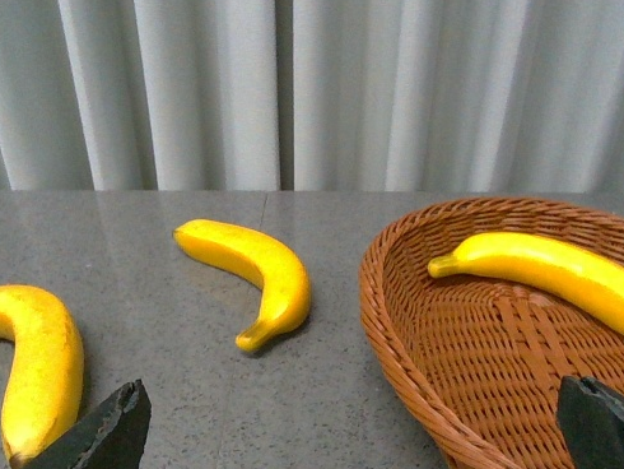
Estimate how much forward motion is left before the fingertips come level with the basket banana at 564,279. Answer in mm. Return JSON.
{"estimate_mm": 251}
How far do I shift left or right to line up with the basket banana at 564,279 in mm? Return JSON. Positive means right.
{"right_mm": 191}
